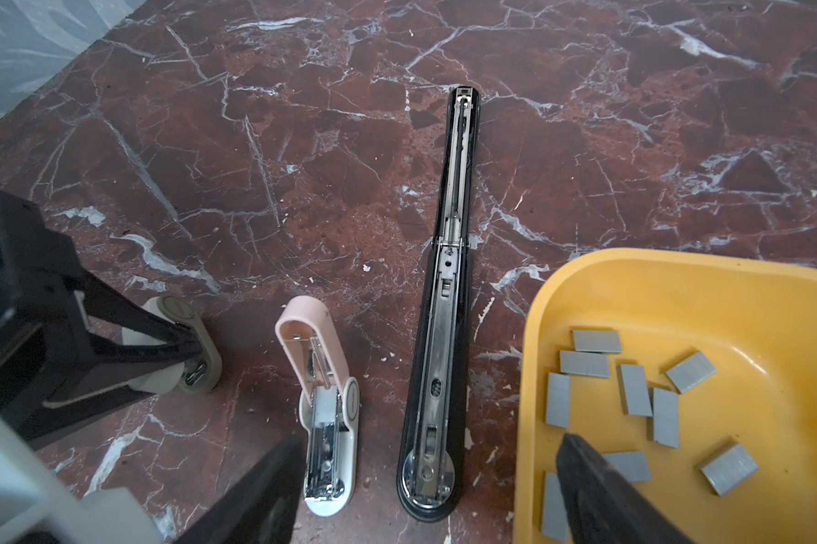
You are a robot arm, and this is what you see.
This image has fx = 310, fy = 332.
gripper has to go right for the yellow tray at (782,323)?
Yep
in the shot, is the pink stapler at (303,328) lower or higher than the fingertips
Higher
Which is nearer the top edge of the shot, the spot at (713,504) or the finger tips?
The finger tips
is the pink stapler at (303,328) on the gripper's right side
Nope
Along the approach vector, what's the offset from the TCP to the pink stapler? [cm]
6.1 cm
